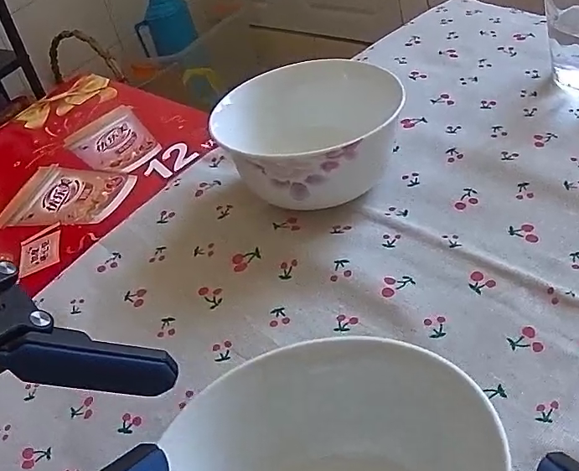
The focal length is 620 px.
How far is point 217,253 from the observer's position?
356 mm

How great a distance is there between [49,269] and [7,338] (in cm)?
26.5

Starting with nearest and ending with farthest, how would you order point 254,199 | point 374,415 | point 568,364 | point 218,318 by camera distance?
point 374,415
point 568,364
point 218,318
point 254,199

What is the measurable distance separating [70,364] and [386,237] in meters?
0.195

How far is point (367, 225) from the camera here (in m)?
0.343

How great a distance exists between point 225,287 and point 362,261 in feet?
0.244

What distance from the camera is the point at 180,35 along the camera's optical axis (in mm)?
1645

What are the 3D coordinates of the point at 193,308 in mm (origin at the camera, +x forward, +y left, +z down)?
(328, 51, 38)

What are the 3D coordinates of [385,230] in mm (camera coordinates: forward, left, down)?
(336, -52, -3)

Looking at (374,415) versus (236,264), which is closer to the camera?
(374,415)

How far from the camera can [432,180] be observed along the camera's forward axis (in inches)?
14.24

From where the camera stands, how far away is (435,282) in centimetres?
30.2

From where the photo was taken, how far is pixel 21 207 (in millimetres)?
515

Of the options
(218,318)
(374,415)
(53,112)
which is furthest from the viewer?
(53,112)

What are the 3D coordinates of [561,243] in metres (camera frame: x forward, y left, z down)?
(0.303, -0.140, 0.002)

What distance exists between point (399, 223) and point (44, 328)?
20.7cm

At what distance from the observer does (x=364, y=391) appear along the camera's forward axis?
172 millimetres

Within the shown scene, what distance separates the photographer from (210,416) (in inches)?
6.98

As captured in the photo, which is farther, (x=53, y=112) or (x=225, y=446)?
(x=53, y=112)

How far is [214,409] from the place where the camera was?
0.178 meters

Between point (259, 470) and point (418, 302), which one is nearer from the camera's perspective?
point (259, 470)

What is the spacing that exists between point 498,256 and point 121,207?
0.934 feet

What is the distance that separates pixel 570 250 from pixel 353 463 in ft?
0.617
